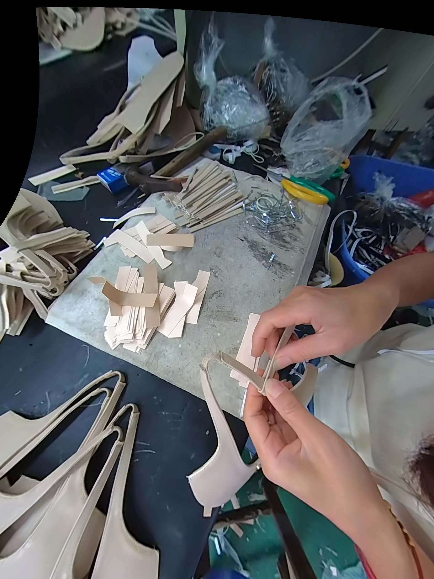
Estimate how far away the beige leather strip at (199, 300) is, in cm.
26.7
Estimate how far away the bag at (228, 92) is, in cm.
38.1
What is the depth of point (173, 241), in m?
0.27
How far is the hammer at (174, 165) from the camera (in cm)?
36.7
